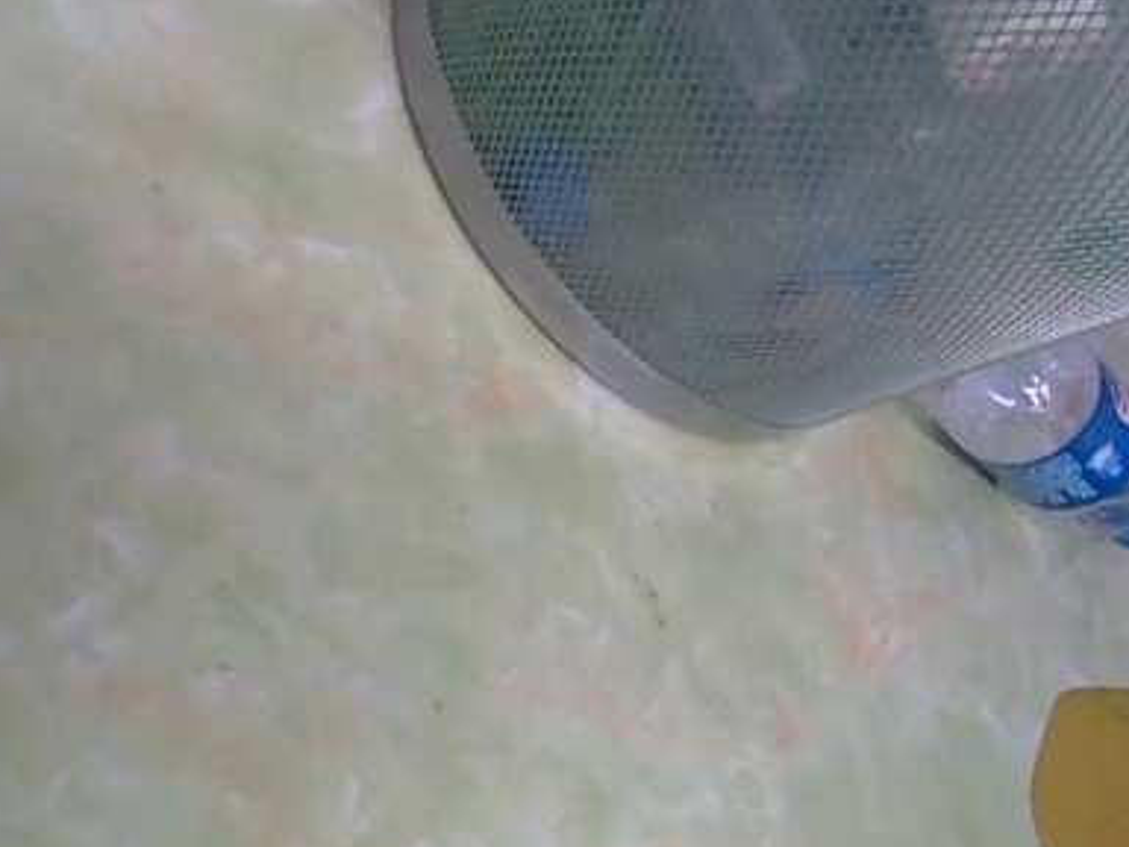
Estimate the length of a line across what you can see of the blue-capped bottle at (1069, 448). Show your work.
Physical span ≈ 5.3 cm
Edge pixels: (1020, 498), (1128, 389)
Span in the image = √((1128 - 1020)² + (498 - 389)²) = 153 px
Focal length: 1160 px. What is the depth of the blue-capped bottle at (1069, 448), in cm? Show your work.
Distance = focal length · physical span / span in the image = 1160 · 5.3 / 153 = 40.2 cm
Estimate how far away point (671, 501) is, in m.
0.326
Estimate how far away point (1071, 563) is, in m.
0.460
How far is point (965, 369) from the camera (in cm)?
29.4
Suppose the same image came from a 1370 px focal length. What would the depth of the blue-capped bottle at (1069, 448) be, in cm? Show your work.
Distance = focal length · physical span / span in the image = 1370 · 5.3 / 153 = 47.5 cm
